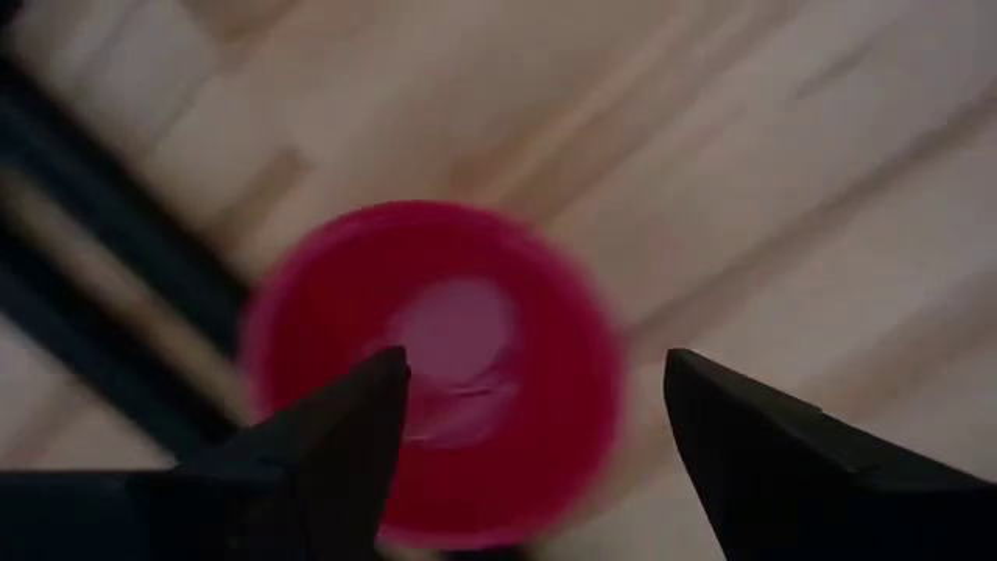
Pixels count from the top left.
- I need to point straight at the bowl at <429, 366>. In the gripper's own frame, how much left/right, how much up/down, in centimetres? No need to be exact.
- 4 centimetres to the left and 4 centimetres down
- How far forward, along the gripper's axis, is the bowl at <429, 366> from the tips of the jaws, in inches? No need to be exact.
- 3 inches
